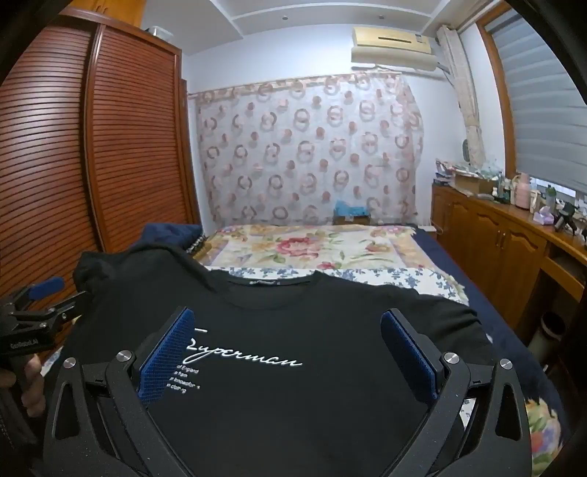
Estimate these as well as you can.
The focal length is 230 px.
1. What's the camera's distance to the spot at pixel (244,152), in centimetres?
I'd say 207.6 cm.
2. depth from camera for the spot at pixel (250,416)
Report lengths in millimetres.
Roughly 171 mm from the viewpoint.
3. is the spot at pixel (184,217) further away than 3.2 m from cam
No.
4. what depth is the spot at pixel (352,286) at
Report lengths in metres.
Roughly 0.363 m.
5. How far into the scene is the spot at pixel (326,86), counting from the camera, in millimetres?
Its depth is about 1722 mm.
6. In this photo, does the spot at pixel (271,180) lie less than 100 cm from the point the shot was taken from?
No.
